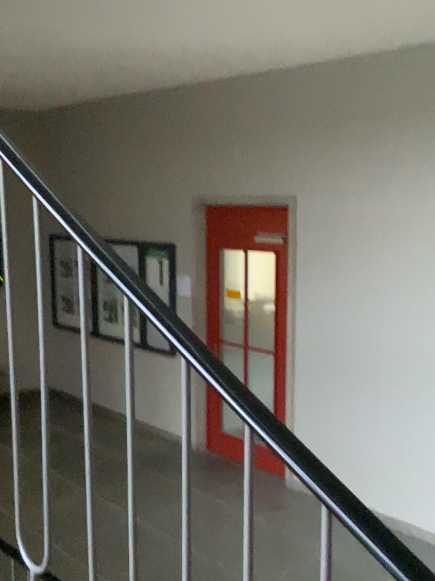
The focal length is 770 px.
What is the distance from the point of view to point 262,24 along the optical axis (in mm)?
4423

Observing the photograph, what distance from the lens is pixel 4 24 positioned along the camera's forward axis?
14.4 feet

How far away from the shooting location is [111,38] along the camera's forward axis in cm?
475

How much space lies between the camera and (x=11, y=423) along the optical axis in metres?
1.72

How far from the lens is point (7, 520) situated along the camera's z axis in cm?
177
